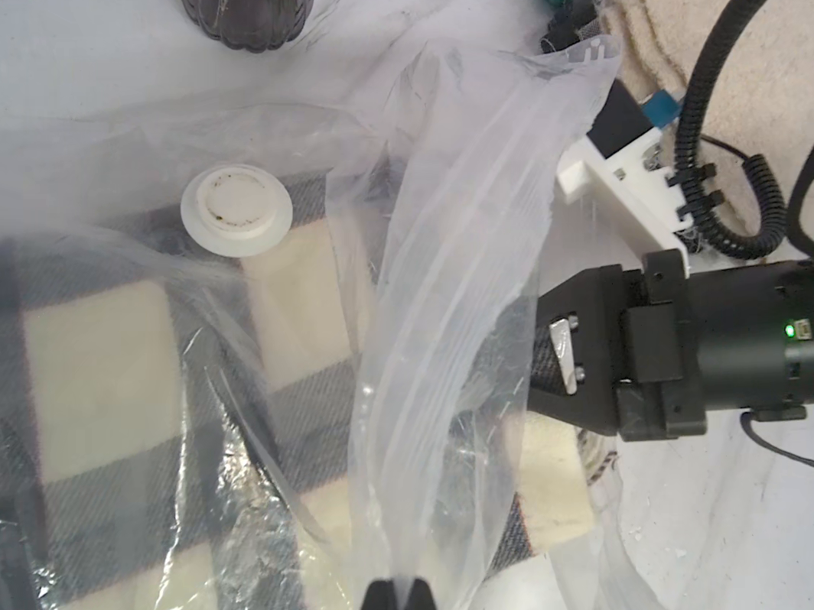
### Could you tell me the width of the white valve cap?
Close to 0.066 m.

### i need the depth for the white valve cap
Looks like 0.326 m.

